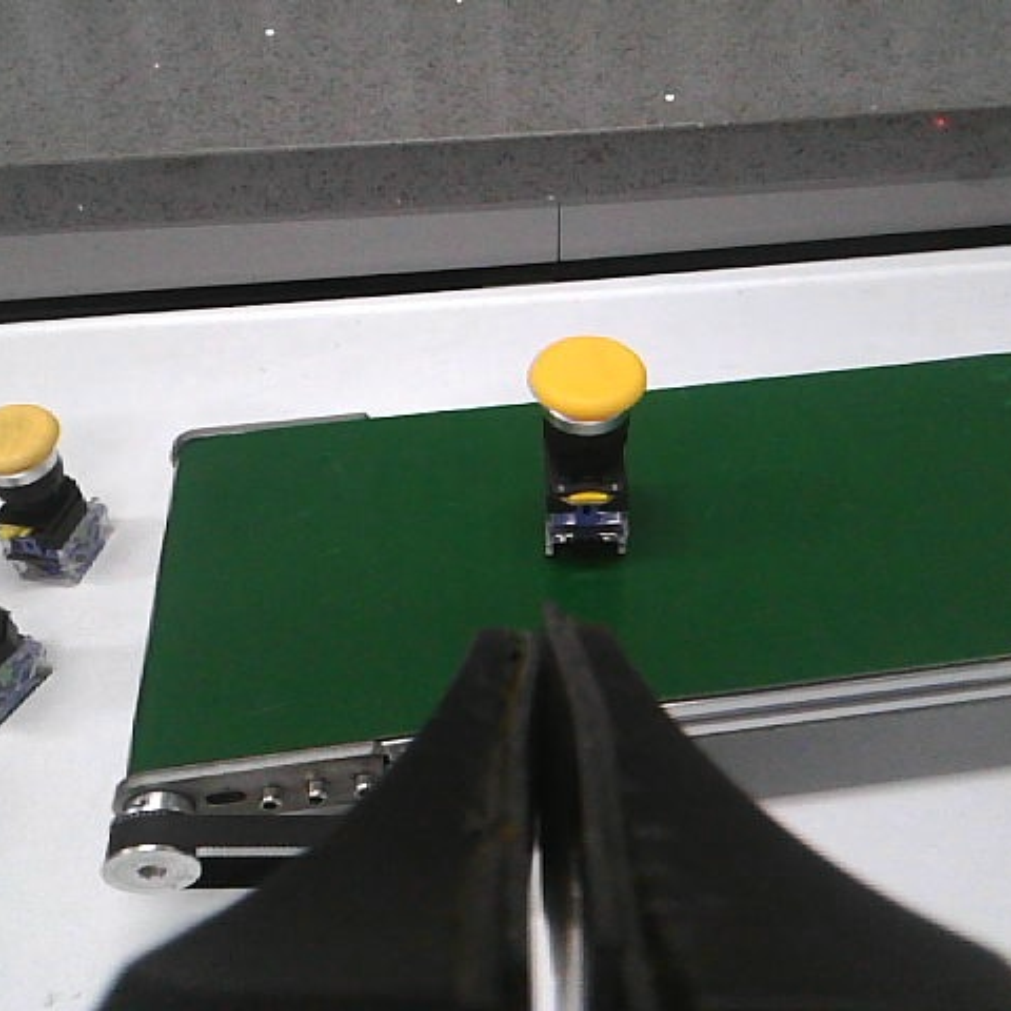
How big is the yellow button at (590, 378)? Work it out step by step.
Real size ≈ 3.7 cm
Edge pixels: (529, 378), (645, 378)
Apparent size = 645 − 529 = 116 px
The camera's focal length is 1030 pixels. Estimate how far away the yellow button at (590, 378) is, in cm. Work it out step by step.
Distance = focal length × real size / apparent size = 1030 × 3.7 / 116 = 32.9 cm
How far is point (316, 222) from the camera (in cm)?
57.6
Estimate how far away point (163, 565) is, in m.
0.374
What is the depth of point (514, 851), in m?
0.074
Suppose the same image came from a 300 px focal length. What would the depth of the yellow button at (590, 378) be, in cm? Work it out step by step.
Distance = focal length × real size / apparent size = 300 × 3.7 / 116 = 9.6 cm
